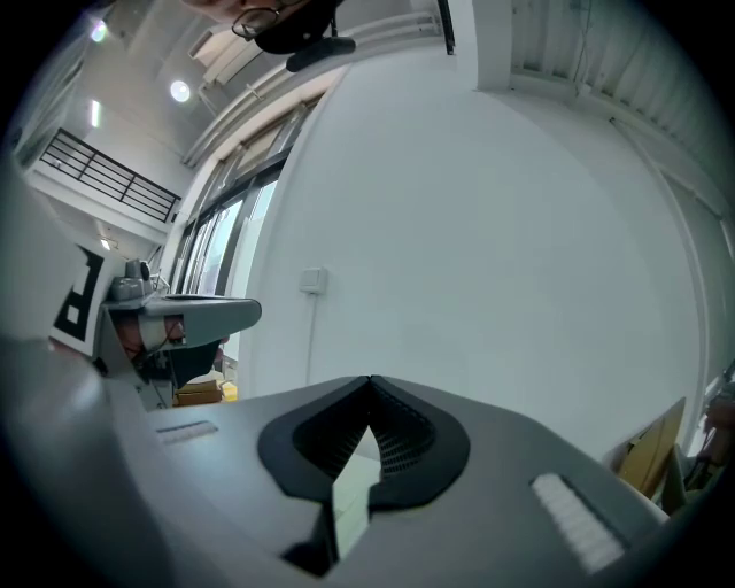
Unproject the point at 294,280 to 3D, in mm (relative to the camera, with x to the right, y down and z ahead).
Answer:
(-279, -38, 607)

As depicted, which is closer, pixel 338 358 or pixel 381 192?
pixel 338 358

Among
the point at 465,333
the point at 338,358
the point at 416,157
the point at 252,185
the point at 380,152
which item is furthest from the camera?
the point at 252,185

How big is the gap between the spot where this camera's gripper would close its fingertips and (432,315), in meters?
0.36

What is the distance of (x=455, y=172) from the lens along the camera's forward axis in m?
0.48

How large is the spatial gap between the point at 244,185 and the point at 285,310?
6.622ft

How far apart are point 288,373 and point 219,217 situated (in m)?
2.46

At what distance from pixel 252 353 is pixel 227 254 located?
1.28 meters

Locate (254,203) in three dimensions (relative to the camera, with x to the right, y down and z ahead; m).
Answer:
(-1.211, -0.913, 1.501)

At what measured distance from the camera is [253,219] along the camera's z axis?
1426 millimetres

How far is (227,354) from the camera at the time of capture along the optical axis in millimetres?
1164

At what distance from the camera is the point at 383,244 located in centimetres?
51.7

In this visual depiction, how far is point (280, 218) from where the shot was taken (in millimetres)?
723

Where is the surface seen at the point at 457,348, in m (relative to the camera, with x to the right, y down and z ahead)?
(0.212, 0.140, 0.386)

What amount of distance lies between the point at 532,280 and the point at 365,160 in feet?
2.42

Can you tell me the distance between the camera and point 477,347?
0.37 m

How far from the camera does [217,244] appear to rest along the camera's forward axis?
1573 millimetres

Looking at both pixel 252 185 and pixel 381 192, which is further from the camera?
pixel 252 185

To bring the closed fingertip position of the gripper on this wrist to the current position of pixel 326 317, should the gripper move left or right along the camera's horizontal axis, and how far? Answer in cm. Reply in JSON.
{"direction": "left", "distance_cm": 13.0}

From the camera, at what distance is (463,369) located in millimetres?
370

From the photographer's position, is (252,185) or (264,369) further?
(252,185)

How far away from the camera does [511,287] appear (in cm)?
36.9

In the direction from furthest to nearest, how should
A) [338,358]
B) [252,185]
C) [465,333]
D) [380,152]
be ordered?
[252,185] → [380,152] → [338,358] → [465,333]

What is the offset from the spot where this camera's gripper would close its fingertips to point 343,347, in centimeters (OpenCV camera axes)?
(-7.0, 11.1, 38.1)

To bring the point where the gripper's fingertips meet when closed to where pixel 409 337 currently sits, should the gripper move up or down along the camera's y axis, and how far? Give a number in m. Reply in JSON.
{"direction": "down", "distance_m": 0.065}

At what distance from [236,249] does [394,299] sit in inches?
65.46

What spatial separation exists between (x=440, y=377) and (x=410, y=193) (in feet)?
1.82
